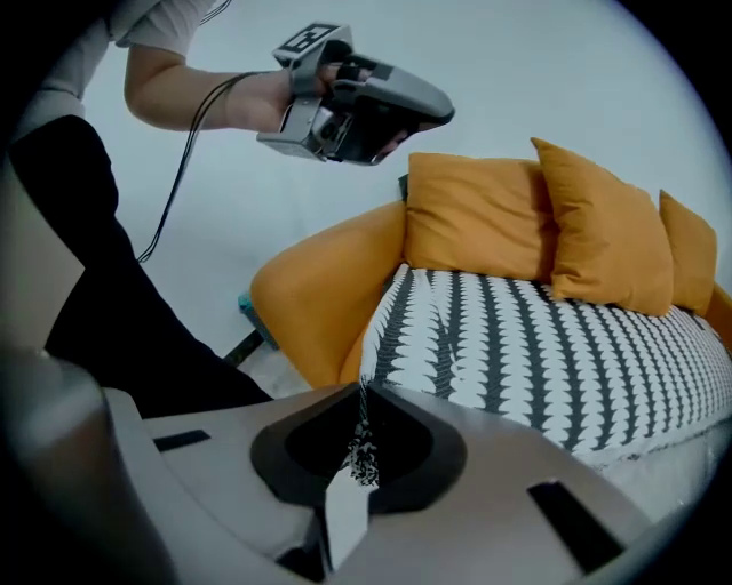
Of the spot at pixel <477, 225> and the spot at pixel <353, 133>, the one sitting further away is the spot at pixel <477, 225>.
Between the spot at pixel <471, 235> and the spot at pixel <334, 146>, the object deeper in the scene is the spot at pixel <471, 235>.
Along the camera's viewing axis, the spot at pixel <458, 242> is 42.9 centimeters out.
